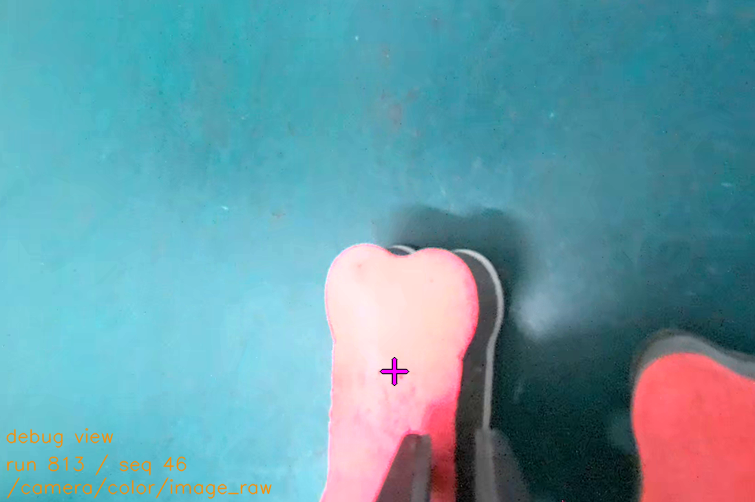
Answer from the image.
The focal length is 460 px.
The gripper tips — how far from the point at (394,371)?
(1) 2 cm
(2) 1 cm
1
